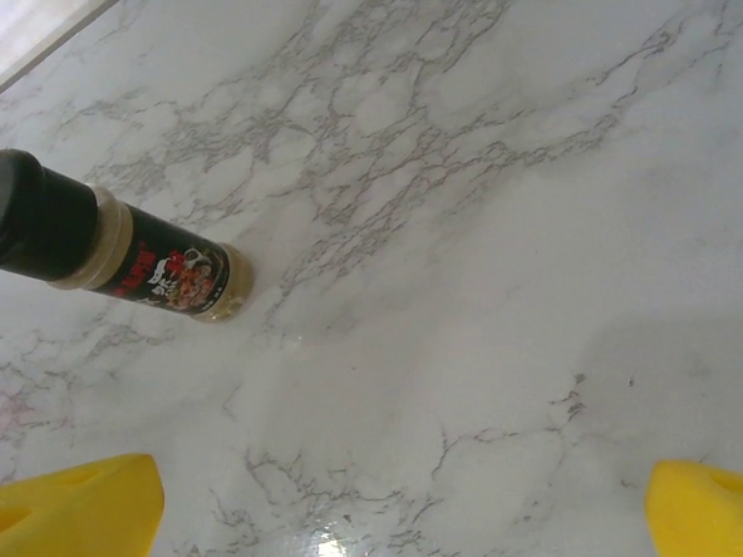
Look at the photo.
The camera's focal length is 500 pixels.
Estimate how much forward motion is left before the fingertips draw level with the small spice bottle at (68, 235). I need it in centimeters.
8cm
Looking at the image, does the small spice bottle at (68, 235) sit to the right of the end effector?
no
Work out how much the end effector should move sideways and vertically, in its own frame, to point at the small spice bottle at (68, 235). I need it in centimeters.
11cm left / 2cm up
